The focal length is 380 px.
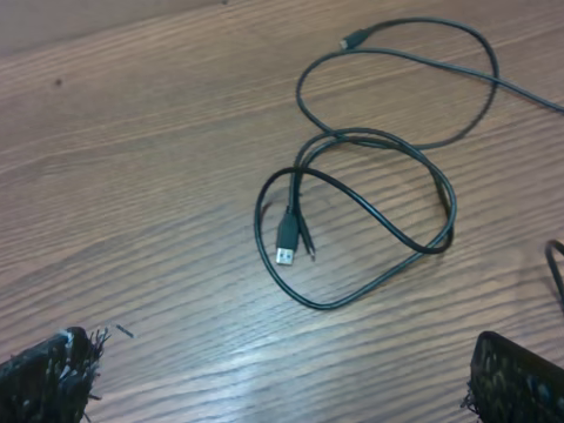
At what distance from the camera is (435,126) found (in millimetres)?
362

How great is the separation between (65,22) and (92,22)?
0.088ft

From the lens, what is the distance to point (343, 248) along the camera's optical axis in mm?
314

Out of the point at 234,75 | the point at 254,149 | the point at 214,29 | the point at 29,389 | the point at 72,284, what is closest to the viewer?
the point at 29,389

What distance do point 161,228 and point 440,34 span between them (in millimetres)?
357

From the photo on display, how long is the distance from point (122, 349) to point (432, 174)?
11.56 inches

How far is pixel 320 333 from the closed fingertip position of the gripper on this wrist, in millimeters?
202

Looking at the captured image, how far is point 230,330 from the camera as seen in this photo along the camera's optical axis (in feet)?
0.95

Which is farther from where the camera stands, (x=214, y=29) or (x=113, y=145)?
(x=214, y=29)

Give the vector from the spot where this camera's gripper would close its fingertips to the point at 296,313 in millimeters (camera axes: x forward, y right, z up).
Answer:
(199, 10, -44)

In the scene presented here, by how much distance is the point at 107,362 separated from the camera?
0.932 feet

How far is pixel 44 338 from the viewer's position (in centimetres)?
29.3

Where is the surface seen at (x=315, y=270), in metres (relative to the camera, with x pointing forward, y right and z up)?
(0.307, 0.027, -0.048)

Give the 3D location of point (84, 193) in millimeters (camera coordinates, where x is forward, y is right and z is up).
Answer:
(346, -178, 16)

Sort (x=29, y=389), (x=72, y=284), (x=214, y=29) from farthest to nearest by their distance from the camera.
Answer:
(x=214, y=29)
(x=72, y=284)
(x=29, y=389)

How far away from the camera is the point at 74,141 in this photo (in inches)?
14.56

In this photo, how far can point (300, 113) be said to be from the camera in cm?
37.3

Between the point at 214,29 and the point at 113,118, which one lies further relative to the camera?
the point at 214,29

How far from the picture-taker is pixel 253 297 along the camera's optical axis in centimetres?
30.0

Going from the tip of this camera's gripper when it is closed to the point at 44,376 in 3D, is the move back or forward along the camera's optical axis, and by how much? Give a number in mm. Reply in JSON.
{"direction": "back", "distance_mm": 21}

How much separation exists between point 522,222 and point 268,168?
0.734ft

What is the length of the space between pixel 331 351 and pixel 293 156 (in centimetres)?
17.2

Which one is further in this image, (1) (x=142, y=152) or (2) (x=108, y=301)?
(1) (x=142, y=152)

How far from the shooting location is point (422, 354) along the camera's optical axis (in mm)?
278

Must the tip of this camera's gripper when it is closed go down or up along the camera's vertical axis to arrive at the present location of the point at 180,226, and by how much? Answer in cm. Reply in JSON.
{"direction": "up", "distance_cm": 2.2}

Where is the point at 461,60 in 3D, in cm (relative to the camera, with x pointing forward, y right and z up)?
(39.5, 18.9, 15.9)

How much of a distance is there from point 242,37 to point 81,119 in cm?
19.0
